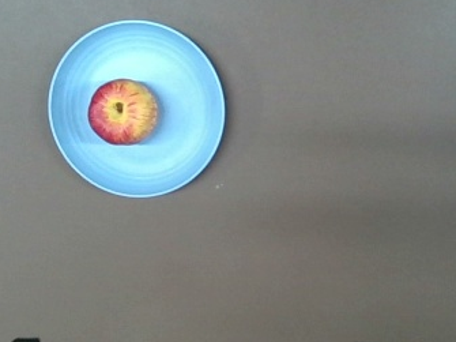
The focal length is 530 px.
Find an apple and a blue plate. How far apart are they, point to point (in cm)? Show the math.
Apple: pixel (123, 109), depth ≈ 55.6 cm
Blue plate: pixel (150, 52), depth ≈ 59.6 cm
Difference across the image ≈ 7.3 cm
Depth difference = 59.6 - 55.6 = 4.0 cm
Total distance = √(difference across the image² + depth difference²) = √(7.3² + 4.0²) = 8.3 cm
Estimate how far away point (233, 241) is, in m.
0.649
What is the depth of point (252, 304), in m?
0.665
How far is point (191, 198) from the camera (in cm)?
63.9
